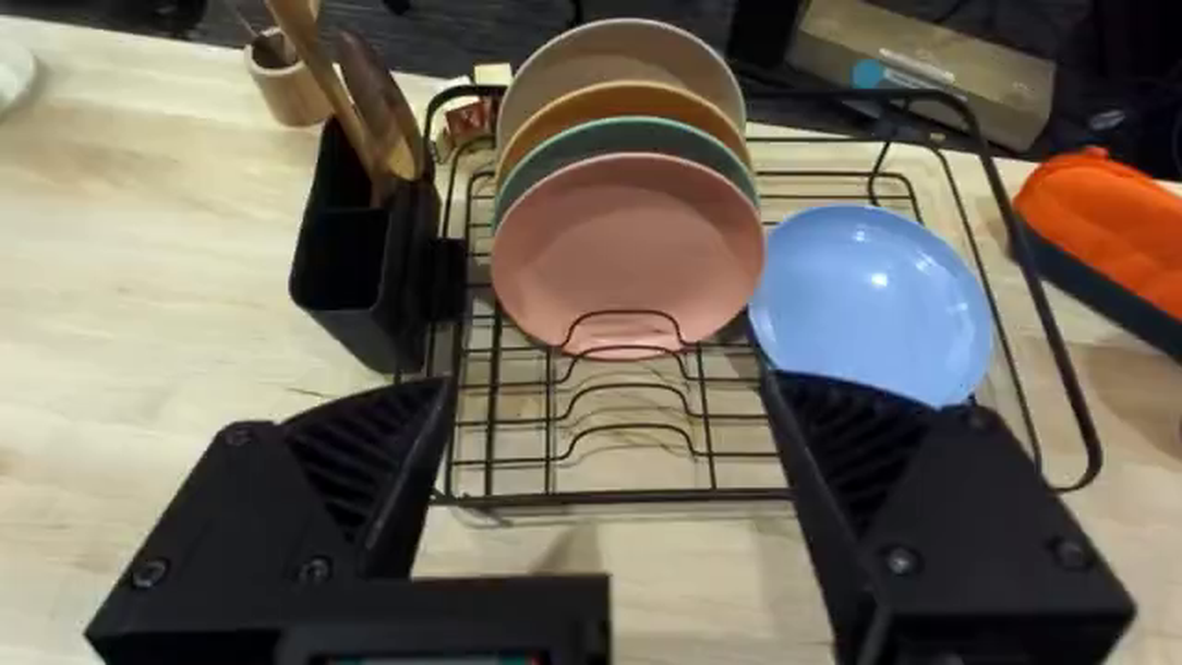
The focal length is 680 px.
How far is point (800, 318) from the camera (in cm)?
50.1
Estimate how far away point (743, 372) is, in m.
0.500
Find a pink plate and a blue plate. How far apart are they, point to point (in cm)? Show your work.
Pink plate: pixel (630, 233), depth ≈ 43.3 cm
Blue plate: pixel (868, 313), depth ≈ 50.6 cm
Offset in the image plane ≈ 18.8 cm
Depth offset = 50.6 − 43.3 = 7.3 cm
Total distance = √(offset in the image plane² + depth offset²) = √(18.8² + 7.3²) = 20.2 cm
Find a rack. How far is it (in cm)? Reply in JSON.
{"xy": [584, 431], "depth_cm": 47.4}
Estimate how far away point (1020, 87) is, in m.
1.772
